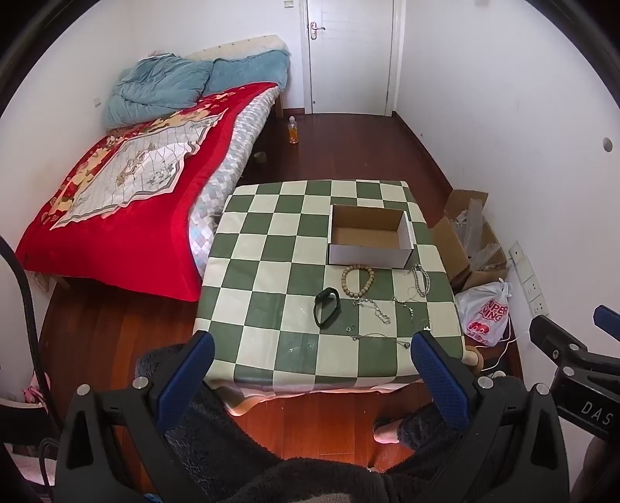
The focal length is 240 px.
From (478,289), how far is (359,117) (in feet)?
6.596

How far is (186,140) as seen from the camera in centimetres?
86.3

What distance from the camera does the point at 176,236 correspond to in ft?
1.837

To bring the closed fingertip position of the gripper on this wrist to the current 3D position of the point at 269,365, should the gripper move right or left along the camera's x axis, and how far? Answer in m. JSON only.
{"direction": "left", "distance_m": 0.075}

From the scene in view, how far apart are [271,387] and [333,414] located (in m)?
0.440

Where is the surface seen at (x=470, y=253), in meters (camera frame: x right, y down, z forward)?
(0.741, -0.044, 0.931)

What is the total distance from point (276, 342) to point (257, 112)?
4.007ft

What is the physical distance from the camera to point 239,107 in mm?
1074

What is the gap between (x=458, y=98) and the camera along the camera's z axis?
0.925 meters

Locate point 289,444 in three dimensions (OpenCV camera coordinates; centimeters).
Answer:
(-7.3, 60.4, 61.9)

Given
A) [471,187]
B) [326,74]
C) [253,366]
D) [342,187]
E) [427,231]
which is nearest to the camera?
[253,366]

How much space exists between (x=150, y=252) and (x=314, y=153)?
4.416 feet

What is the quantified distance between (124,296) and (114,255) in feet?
1.564

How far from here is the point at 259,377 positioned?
37.9 centimetres

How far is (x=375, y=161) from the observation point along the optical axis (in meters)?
1.515

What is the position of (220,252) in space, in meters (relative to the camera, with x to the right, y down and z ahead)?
(-0.219, -0.026, 0.545)

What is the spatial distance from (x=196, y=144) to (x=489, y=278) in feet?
4.220

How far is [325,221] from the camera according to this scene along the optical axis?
0.589 meters

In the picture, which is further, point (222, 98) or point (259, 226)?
point (222, 98)

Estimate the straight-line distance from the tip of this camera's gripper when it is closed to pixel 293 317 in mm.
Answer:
325

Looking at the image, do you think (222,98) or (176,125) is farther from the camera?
(222,98)

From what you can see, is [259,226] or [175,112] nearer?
[259,226]

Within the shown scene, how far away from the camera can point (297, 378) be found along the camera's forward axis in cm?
37.8

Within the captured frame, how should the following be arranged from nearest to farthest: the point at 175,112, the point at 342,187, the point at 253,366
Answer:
the point at 253,366
the point at 342,187
the point at 175,112

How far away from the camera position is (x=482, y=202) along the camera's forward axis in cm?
87.9

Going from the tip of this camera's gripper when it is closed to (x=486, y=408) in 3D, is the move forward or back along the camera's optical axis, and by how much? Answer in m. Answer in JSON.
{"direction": "back", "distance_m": 0.079}

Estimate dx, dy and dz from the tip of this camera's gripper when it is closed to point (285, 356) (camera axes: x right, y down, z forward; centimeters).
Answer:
(-4.6, 13.4, 27.1)
